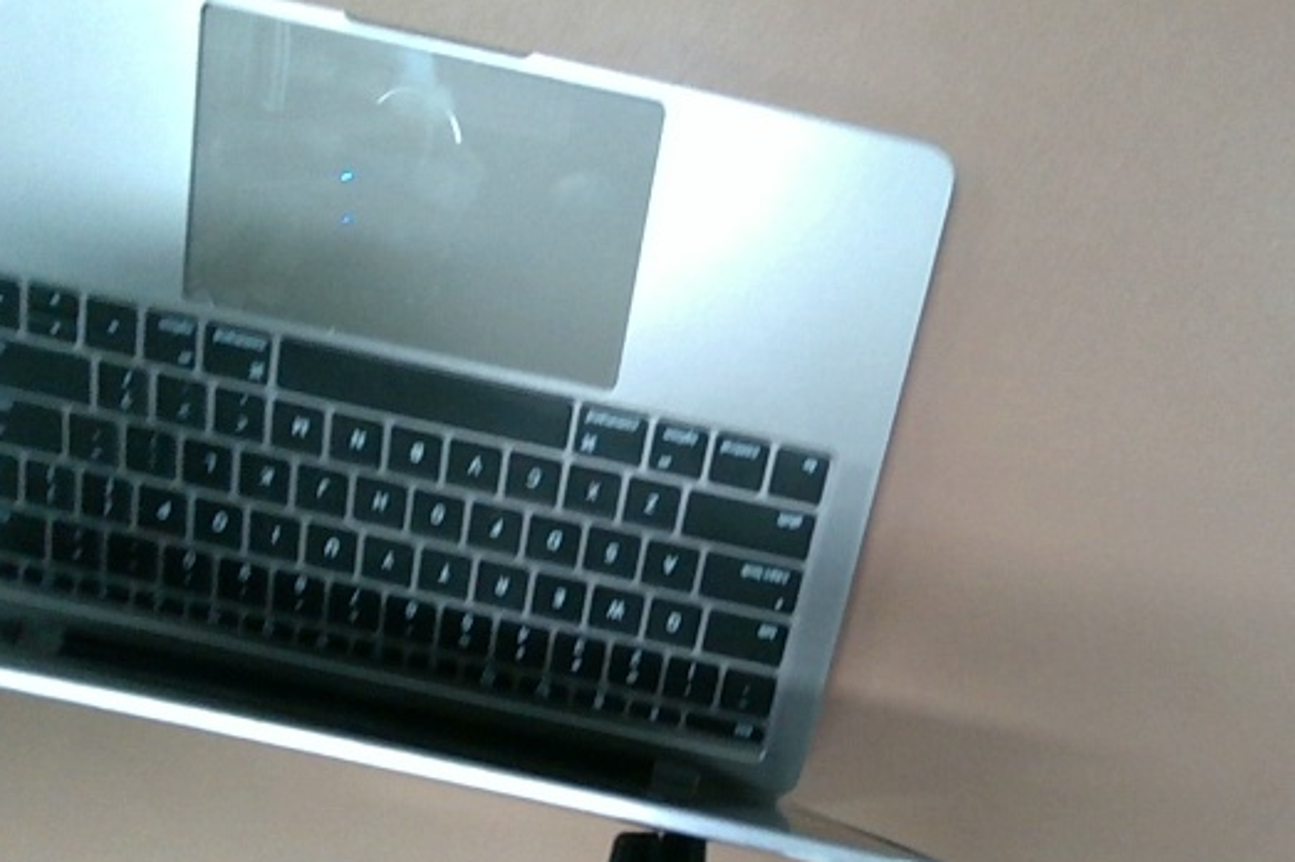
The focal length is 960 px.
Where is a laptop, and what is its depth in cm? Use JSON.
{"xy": [414, 397], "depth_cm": 29.3}
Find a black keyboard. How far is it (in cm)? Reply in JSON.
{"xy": [184, 466], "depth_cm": 30.2}
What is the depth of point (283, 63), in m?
0.274
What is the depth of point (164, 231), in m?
0.286
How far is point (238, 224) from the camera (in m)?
0.284
